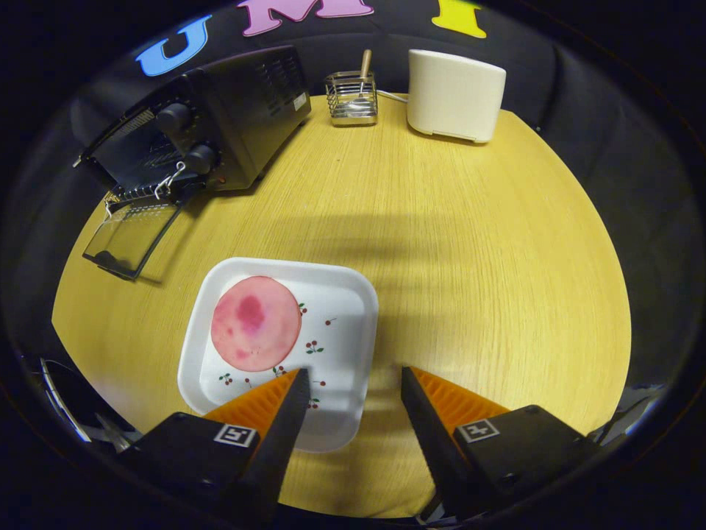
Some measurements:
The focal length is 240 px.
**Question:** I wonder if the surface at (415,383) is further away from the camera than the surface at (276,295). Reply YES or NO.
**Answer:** NO.

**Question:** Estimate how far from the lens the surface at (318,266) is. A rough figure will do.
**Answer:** 0.18 m.

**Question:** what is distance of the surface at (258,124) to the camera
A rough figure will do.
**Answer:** 0.22 m.

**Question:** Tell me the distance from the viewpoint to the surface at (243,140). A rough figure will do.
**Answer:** 0.21 m.

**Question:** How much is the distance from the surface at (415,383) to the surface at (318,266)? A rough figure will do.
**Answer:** 0.11 m.

